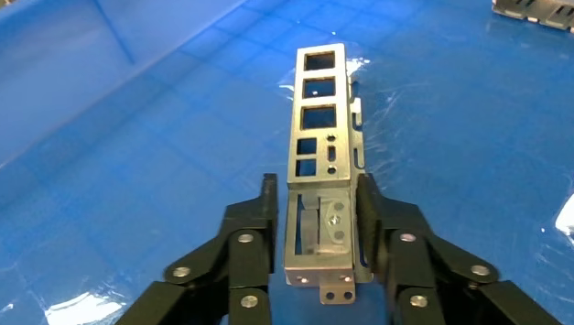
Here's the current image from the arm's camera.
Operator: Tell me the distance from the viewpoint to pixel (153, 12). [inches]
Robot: around 10.9 inches
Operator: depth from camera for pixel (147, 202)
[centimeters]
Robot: around 20.7 centimeters
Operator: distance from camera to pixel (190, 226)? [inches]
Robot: around 7.6 inches
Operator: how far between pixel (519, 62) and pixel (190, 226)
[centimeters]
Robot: around 19.7 centimeters
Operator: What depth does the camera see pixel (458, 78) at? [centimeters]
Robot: around 22.1 centimeters
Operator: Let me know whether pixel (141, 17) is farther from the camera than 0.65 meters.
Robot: nope
